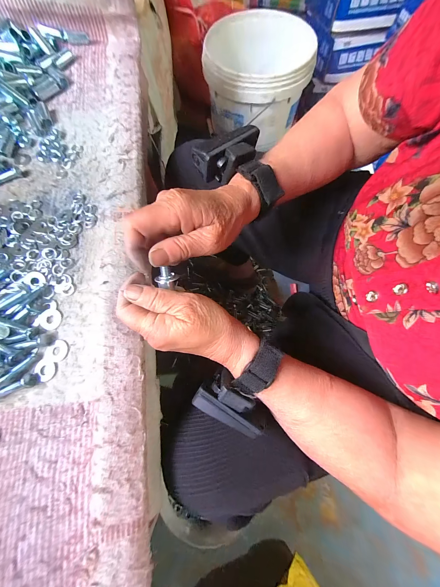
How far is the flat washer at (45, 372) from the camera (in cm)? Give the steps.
Endpoints: (56, 364), (39, 381)
Actual size: about 2.3 cm
Apparent size = sqrt((56 - 39)^2 + (381 - 364)^2) = 24 px
Focal length: about 210 px
Depth = focal length * actual size / apparent size = 210 * 2.3 / 24 = 20.1 cm
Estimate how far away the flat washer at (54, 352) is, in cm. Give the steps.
Endpoints: (63, 340), (49, 361)
Actual size: about 2.5 cm
Apparent size = sqrt((63 - 49)^2 + (361 - 340)^2) = 25 px
Depth = focal length * actual size / apparent size = 210 * 2.5 / 25 = 21.0 cm
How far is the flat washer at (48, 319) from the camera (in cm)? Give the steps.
Endpoints: (57, 310), (43, 329)
Actual size: about 2.5 cm
Apparent size = sqrt((57 - 43)^2 + (329 - 310)^2) = 24 px
Depth = focal length * actual size / apparent size = 210 * 2.5 / 24 = 21.9 cm
